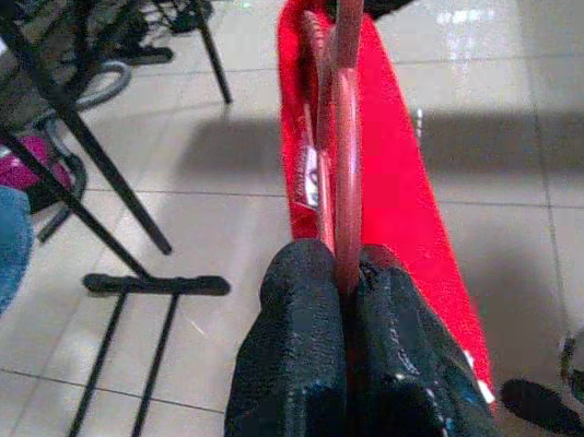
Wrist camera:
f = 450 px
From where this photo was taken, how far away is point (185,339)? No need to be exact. 39 inches
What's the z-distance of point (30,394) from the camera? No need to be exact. 40 inches
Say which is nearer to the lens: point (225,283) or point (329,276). point (329,276)
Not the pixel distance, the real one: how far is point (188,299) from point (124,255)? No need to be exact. 7 inches
